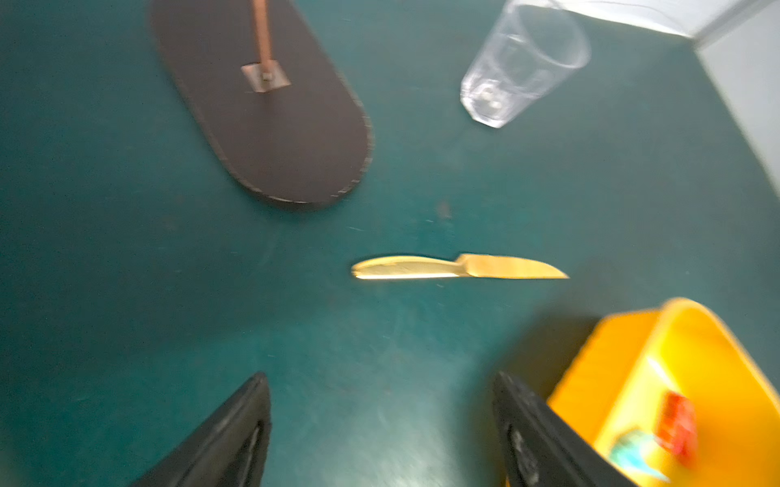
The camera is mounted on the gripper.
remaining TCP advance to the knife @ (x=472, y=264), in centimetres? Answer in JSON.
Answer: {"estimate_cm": 14.9}
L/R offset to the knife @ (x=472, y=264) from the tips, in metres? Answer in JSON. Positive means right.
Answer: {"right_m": 0.079}
